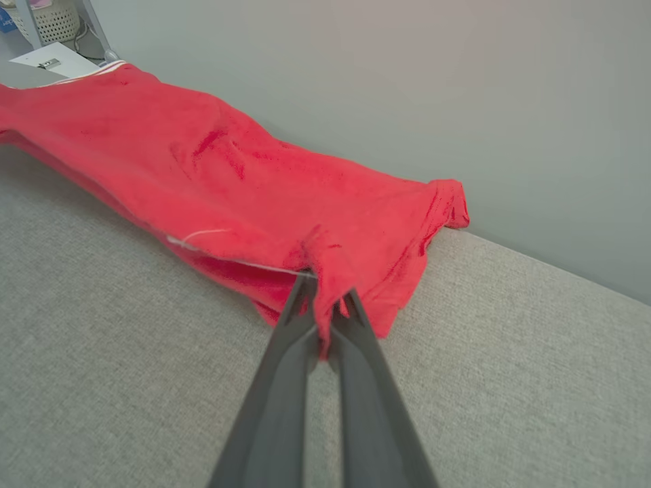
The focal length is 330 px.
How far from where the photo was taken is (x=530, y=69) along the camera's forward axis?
1.027 feet

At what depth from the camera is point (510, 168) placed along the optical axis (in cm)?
39.2

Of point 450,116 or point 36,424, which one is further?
point 450,116

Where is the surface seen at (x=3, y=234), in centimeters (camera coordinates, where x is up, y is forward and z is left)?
(0.7, 22.3, 23.3)

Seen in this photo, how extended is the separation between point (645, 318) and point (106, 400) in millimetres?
357

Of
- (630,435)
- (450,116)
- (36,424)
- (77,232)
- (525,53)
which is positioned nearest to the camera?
(36,424)

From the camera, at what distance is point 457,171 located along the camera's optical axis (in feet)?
1.41

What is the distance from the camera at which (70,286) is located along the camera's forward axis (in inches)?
8.00

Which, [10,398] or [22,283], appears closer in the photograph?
[10,398]

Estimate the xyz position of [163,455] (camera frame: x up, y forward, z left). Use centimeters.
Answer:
(-10.3, 15.6, 7.9)

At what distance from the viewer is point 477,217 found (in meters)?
0.46

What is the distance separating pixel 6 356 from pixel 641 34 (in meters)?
0.49

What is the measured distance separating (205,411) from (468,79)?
377 mm

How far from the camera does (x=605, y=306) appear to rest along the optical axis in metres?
0.24

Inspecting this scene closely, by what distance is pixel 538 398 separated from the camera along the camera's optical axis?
7.54 inches

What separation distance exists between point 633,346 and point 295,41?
1.469 feet

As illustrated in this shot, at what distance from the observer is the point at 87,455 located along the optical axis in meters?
0.15

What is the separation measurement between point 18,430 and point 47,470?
0.03m

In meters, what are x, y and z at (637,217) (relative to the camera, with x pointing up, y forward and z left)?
(0.028, 0.357, -0.332)

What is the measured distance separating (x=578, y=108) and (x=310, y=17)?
29.6 centimetres

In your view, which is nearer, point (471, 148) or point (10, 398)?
point (10, 398)

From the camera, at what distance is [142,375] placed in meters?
0.18

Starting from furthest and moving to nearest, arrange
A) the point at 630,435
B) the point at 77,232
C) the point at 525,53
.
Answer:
the point at 525,53
the point at 77,232
the point at 630,435
